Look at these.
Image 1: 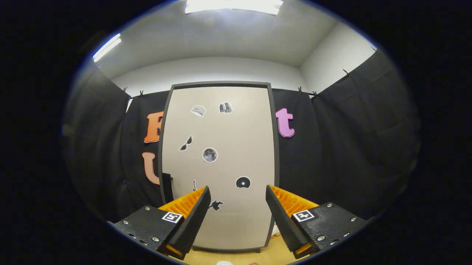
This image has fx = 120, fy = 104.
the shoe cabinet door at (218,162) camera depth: 353 mm
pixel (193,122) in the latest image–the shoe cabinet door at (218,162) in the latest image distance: 173 mm
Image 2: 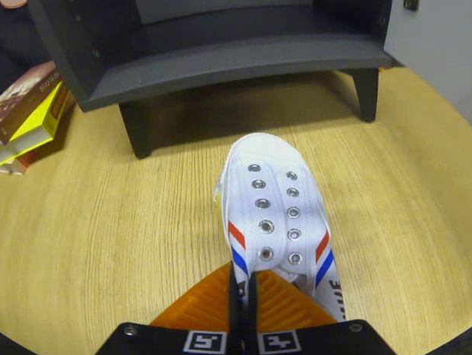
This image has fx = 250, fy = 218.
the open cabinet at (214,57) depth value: 246 mm
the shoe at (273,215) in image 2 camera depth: 151 mm
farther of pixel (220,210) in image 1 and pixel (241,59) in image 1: pixel (241,59) in image 1
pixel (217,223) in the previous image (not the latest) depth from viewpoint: 306 mm
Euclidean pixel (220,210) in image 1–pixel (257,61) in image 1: 2296 mm
